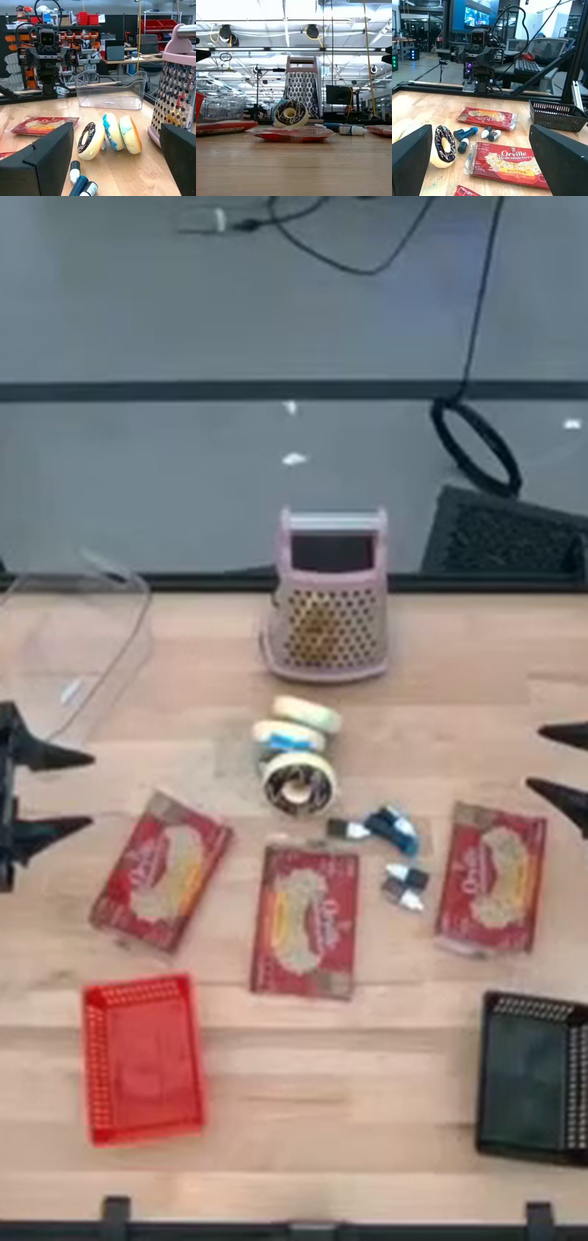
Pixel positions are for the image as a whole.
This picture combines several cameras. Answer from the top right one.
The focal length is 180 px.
Quick one: depth of the surface at <542, 187> (inches)?
approx. 12.4 in
Quick one: depth of the surface at <490, 91> (inches)?
approx. 31.5 in
Quick one: depth of the surface at <429, 95> (inches)?
approx. 27.7 in
Quick one: depth of the surface at <460, 26> (inches)?
approx. 45.6 in
Quick one: depth of the surface at <483, 28> (inches)?
approx. 23.8 in
Quick one: depth of the surface at <587, 127> (inches)?
approx. 23.4 in
How far does the camera sit from the surface at <417, 172> (inches)?
approx. 3.1 in
Length of the straight line joining the surface at <490, 91> and the surface at <417, 172> (inches)?
approx. 28.5 in
